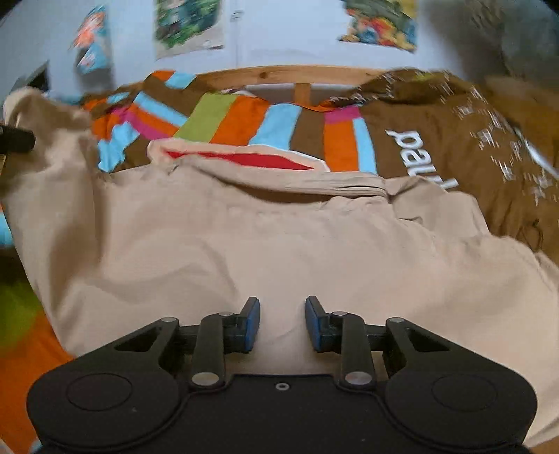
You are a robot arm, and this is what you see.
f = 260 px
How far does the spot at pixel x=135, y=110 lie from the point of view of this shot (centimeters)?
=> 46.8 cm
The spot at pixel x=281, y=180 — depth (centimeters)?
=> 30.0 cm
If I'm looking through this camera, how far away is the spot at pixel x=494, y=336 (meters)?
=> 0.109 m
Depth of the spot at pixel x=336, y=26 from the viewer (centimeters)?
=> 56.0 cm
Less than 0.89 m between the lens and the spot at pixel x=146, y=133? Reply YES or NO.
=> YES
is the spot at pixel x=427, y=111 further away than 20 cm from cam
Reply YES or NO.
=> YES
